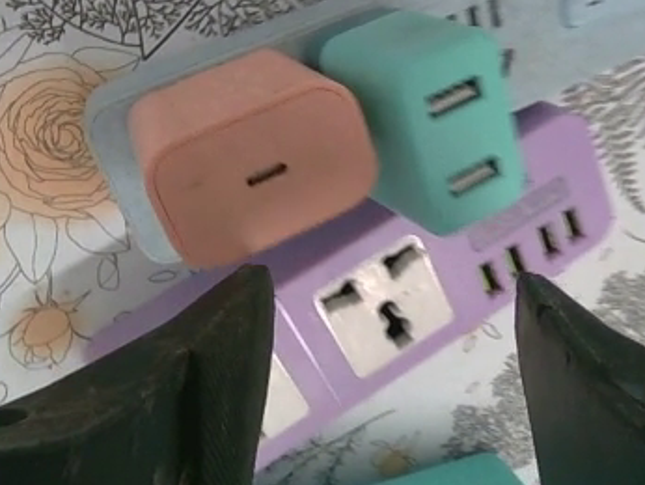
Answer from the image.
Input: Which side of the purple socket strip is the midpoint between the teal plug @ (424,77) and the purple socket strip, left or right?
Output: left
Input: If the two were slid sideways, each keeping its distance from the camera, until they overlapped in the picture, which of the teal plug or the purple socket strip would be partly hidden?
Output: the purple socket strip
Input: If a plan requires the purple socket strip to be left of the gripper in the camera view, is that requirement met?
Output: no
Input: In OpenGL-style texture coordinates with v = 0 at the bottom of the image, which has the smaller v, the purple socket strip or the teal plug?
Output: the purple socket strip
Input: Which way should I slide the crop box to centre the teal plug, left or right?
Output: right
